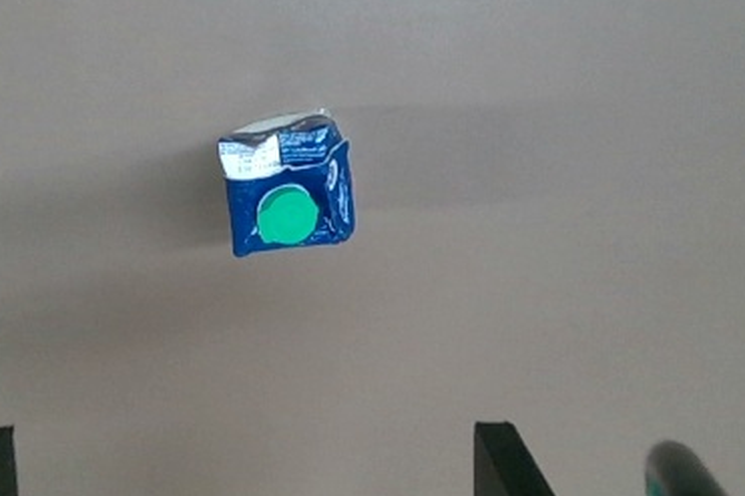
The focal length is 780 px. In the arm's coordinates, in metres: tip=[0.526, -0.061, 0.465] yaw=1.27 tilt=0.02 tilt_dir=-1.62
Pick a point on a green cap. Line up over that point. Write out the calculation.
Green cap: at (286, 215)
Spot straight below the gripper: (280, 205)
Offset right in the picture ≈ 0.003 m
Offset up in the picture ≈ -0.005 m
Picture right, in the arm's axes = (cos(yaw), sin(yaw)) = (cos(1.27), sin(1.27)) = (0.296, 0.955)
Picture up, in the arm's axes = (-sin(yaw), cos(yaw)) = (-0.955, 0.296)
Move = offset right × picture right + offset up × picture up = 0.003 × (0.296, 0.955) + (-0.005) × (-0.955, 0.296) = (0.006, 0.001) m
New position = tip + move = (0.526, -0.061) + (0.006, 0.001) = (0.532, -0.060) m
Distance to move = √(0.006² + 0.001²) = 0.006 m
Already lined up (within 0.02 m)? 0.006 < 0.02, so yes
